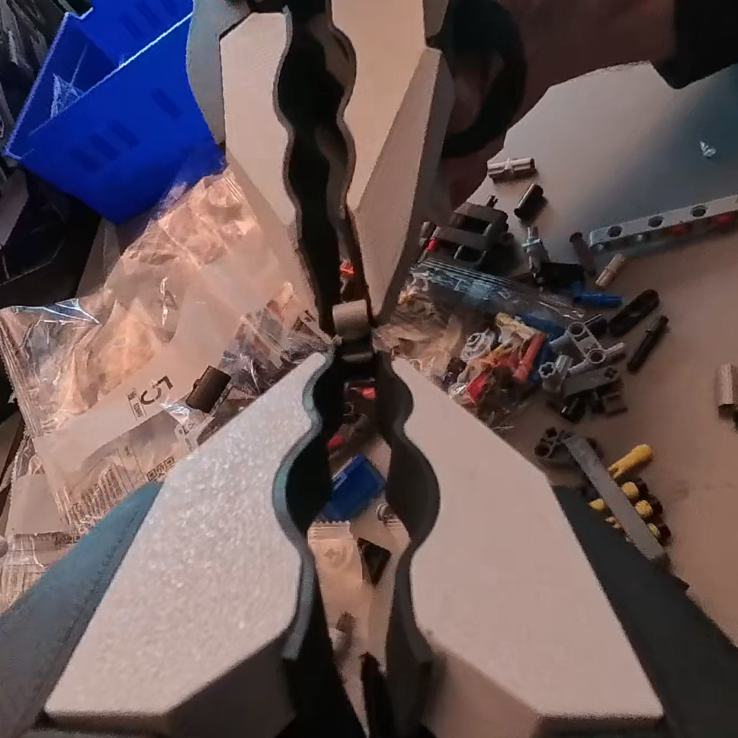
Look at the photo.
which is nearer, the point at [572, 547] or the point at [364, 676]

The point at [572, 547].

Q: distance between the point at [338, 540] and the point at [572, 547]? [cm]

19.7 cm.

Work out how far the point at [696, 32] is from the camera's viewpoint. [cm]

24.1 cm.

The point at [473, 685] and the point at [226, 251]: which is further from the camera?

The point at [226, 251].

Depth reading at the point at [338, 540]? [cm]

26.7 cm.

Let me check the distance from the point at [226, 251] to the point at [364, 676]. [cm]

23.3 cm.

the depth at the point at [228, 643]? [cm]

6.7 cm.

